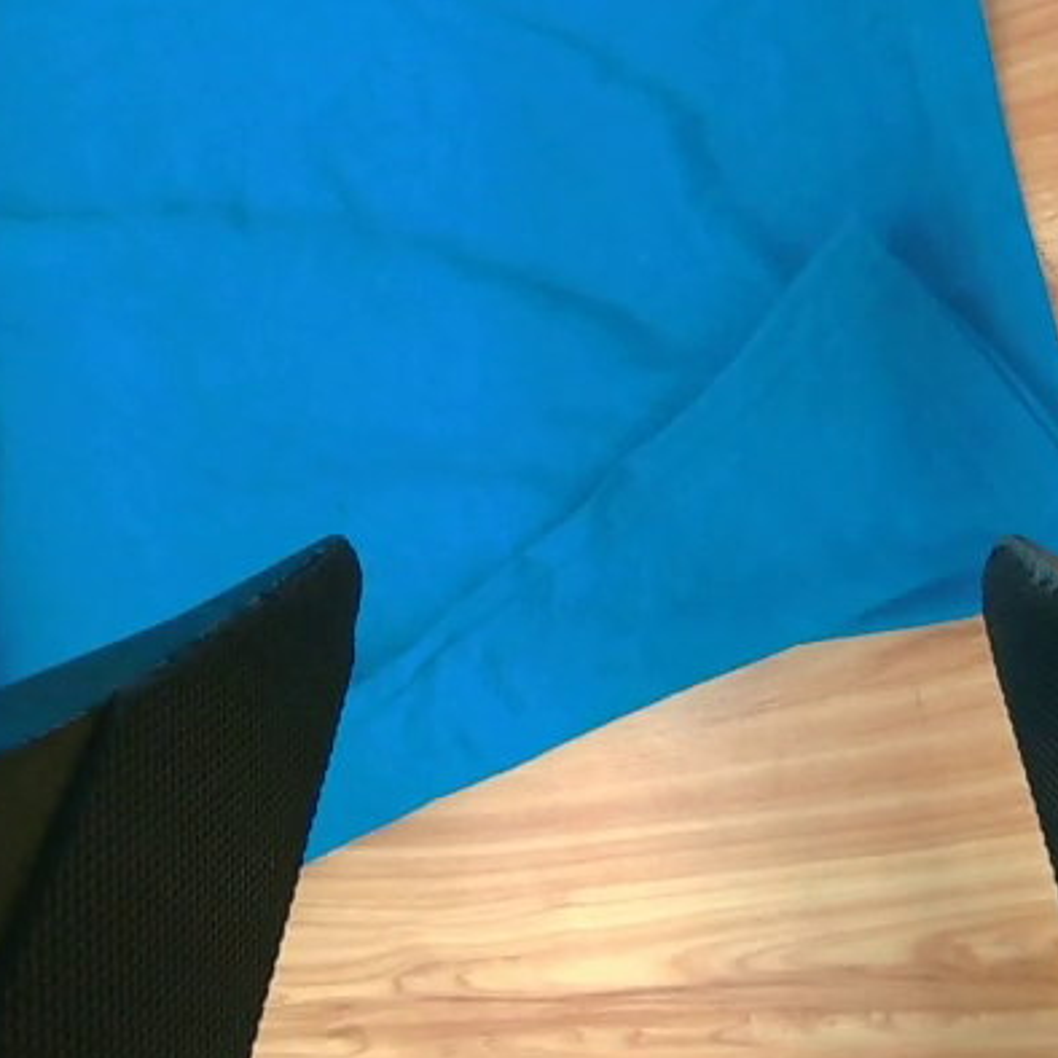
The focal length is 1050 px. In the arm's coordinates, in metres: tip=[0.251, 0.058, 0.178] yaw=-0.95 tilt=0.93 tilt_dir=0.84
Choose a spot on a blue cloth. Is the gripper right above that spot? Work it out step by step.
Blue cloth: at (487, 183)
Going straight down, the gripper lands at: (837, 511)
Error right in the picture ≈ -0.114 m
Error up in the picture ≈ 0.105 m
Picture right, in the arm's axes = (cos(yaw), sin(yaw)) = (cos(-0.95), sin(-0.95)) = (0.582, -0.813)
Picture up, in the arm's axes = (-sin(yaw), cos(yaw)) = (0.813, 0.582)
Move = error right × picture right + error up × picture up = -0.114 × (0.582, -0.813) + 0.105 × (0.813, 0.582) = (0.019, 0.154) m
Target = tip + move = (0.251, 0.058) + (0.019, 0.154) = (0.270, 0.212) m
Length of the move = √(0.019² + 0.154²) = 0.155 m
Lined up (within 0.02 m)? 0.155 ≥ 0.02, so no
